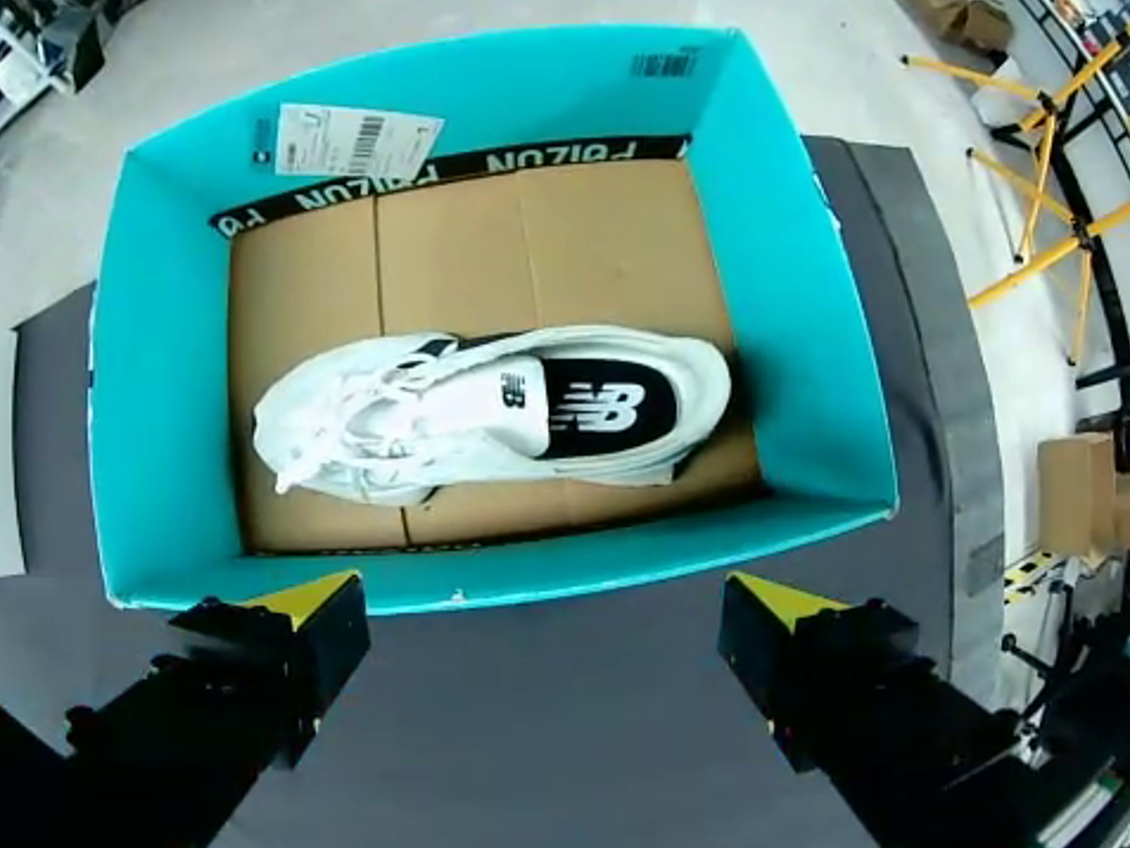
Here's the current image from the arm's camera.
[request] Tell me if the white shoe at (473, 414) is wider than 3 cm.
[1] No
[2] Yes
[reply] [2]
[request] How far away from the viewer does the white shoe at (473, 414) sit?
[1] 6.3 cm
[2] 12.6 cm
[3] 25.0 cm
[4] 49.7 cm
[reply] [3]
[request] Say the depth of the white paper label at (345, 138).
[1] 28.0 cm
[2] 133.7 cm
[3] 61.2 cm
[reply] [1]
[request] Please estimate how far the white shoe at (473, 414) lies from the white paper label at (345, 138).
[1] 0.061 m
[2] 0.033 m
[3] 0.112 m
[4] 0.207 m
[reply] [4]
